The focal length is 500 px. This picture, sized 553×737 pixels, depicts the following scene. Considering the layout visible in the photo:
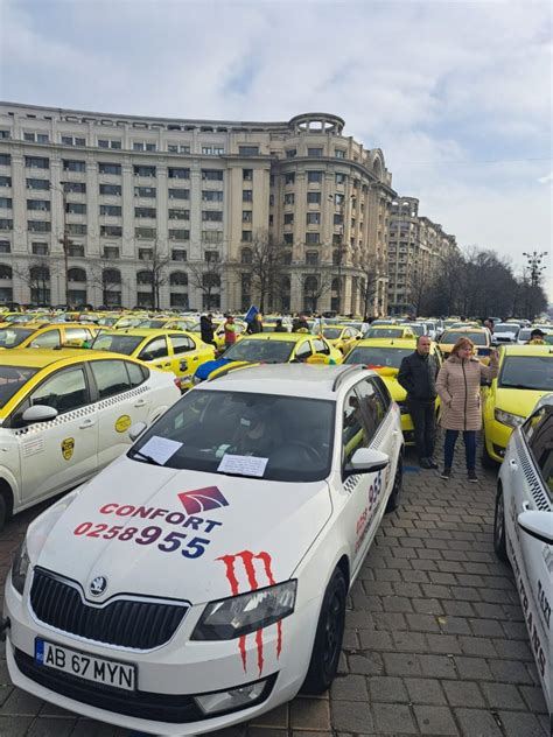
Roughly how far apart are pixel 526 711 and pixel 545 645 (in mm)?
538

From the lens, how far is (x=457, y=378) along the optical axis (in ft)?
20.9

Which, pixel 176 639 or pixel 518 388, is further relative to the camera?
pixel 518 388

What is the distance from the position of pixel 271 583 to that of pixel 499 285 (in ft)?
262

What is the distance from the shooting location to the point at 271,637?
2.26 metres

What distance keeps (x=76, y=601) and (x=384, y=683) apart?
1.76m

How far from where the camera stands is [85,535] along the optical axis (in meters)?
2.62

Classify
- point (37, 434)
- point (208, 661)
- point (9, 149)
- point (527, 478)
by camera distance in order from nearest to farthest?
point (208, 661) < point (527, 478) < point (37, 434) < point (9, 149)

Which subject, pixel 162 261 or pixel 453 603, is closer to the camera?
pixel 453 603

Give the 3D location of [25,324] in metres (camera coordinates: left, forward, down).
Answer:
(7.43, 14.84, -1.29)

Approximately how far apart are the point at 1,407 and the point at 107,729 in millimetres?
3055

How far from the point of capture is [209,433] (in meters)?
3.70

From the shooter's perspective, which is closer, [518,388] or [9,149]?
[518,388]

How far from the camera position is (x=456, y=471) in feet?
22.2

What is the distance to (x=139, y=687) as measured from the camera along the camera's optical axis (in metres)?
2.16

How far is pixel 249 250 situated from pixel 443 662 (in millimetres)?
78658

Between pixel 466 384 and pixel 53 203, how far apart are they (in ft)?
265

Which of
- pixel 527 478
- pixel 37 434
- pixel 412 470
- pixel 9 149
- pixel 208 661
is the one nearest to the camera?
pixel 208 661

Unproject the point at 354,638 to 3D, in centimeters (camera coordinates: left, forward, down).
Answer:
(-50, 323, 174)

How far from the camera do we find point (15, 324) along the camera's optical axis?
14469 mm

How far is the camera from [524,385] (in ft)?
23.4

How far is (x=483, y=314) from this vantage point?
248ft

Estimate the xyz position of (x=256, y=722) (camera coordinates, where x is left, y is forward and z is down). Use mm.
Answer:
(103, 2531, 1785)
